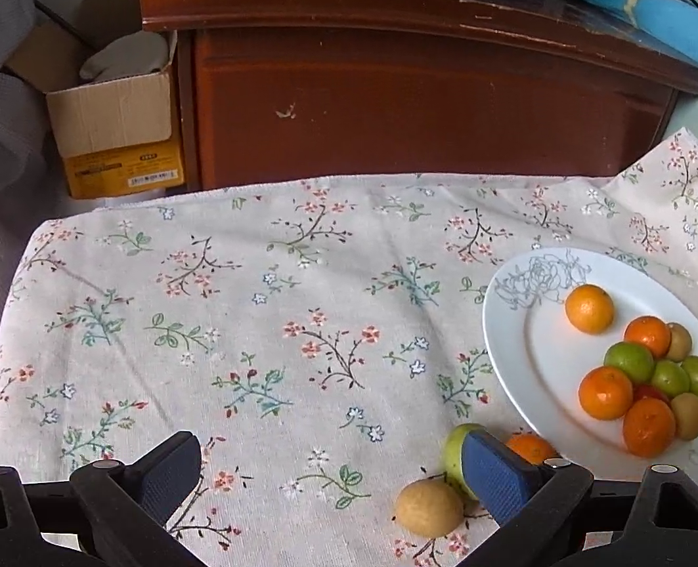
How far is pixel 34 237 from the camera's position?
30.6 centimetres

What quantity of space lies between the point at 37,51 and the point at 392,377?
499 millimetres

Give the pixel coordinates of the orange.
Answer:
(528,447)

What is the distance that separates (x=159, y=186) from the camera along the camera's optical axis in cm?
48.7

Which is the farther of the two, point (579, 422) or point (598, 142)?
point (598, 142)

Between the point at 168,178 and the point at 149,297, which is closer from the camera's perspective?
the point at 149,297

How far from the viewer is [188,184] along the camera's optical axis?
1.171 ft

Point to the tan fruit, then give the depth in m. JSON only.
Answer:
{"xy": [429, 509], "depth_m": 0.189}

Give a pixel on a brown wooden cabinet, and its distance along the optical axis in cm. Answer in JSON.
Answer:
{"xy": [423, 109], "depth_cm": 35.0}

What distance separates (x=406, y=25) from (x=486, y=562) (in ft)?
1.000

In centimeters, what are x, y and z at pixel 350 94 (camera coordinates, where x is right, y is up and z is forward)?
(0.2, 13.4, 32.8)

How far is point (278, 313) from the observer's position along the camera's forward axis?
0.287 m

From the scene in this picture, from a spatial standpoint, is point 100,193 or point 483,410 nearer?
point 483,410

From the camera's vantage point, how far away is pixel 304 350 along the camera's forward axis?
270 mm

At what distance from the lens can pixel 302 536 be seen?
0.637ft

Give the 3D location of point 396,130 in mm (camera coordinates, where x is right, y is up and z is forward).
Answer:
(37, 116, 359)

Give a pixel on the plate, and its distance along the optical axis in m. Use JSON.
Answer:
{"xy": [513, 352], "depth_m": 0.268}

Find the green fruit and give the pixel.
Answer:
(456, 447)

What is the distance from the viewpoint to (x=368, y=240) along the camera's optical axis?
34.2cm

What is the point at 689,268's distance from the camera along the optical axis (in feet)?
1.227

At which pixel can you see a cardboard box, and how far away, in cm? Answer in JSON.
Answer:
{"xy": [114, 128], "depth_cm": 41.2}

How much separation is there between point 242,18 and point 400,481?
0.273 m

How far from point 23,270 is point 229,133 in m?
0.173
